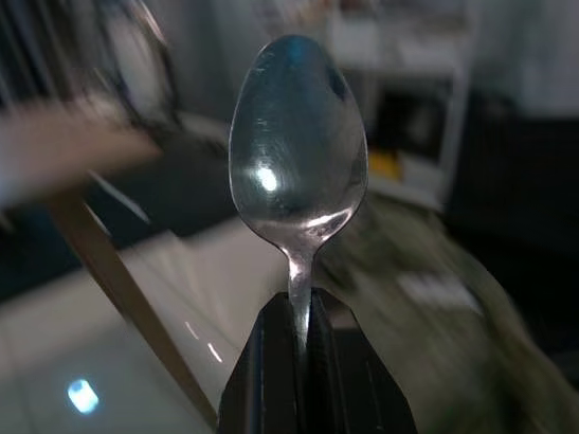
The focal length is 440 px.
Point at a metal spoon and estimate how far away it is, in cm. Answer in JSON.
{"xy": [299, 138], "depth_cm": 12.5}
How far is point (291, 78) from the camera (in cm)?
13.2
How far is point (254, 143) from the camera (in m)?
0.127
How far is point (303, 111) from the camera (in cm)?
12.8
